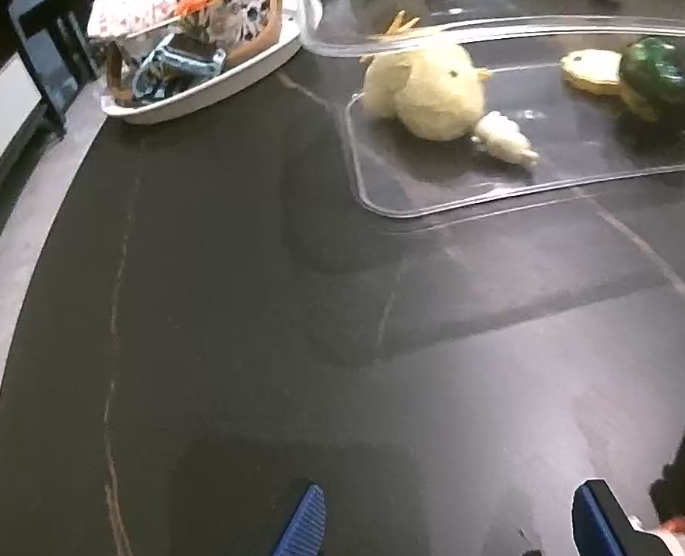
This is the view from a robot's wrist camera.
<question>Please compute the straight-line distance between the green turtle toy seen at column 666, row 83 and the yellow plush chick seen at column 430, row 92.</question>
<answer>129mm</answer>
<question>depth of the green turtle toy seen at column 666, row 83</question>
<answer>203mm</answer>
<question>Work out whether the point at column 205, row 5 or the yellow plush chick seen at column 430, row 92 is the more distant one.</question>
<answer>the point at column 205, row 5</answer>
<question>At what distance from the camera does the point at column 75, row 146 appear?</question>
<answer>1425mm</answer>
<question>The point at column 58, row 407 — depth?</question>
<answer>218mm</answer>
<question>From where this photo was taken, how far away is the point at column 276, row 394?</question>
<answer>190mm</answer>
